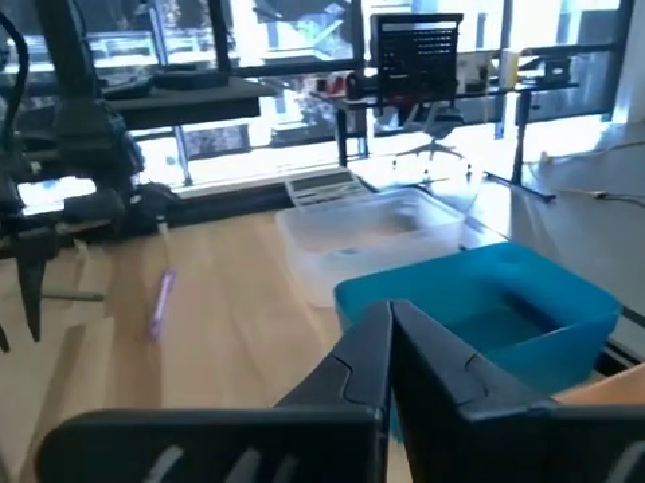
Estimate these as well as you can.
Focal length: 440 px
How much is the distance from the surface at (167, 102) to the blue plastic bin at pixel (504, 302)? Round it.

84 cm

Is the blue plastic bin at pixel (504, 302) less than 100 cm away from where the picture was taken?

Yep

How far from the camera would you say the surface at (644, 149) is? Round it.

378 cm

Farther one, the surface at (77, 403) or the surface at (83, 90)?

The surface at (83, 90)

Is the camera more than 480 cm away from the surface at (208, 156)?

Nope

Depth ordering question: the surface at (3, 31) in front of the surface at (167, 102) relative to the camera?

Yep

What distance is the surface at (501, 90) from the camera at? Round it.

260 cm

